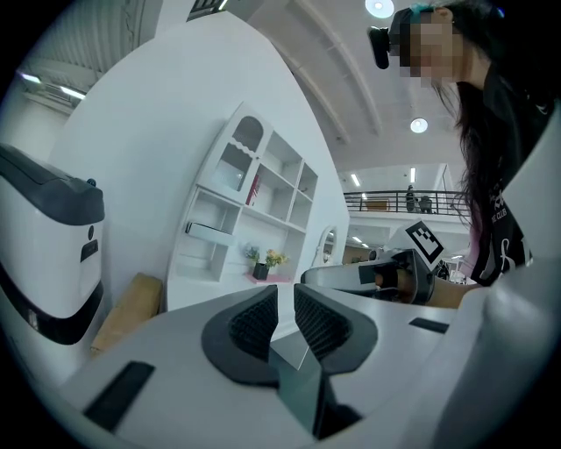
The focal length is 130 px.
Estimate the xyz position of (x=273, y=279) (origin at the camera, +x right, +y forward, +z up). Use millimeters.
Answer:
(-74, 1137, -502)

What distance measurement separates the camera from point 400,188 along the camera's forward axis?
14.040 ft

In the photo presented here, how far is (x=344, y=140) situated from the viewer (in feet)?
14.69

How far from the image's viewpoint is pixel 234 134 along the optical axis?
70.9 centimetres

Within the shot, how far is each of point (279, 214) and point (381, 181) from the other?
5587 millimetres

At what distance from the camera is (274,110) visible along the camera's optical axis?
120.1cm

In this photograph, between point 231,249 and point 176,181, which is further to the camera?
point 231,249

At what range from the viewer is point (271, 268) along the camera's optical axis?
127.2 centimetres

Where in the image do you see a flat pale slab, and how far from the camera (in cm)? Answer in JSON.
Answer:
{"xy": [205, 230], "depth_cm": 60.9}

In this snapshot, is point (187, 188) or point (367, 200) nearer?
point (187, 188)

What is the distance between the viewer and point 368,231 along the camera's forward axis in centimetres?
431.6

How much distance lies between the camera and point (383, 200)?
4.03 m

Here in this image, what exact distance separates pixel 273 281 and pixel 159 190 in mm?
1067

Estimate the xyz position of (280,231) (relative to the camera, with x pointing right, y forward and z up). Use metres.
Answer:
(-0.013, 1.383, -0.088)

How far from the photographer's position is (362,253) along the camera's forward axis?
5.48 m

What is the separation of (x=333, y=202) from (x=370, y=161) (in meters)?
4.00

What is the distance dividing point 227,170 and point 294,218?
859 millimetres

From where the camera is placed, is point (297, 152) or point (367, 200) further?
point (367, 200)
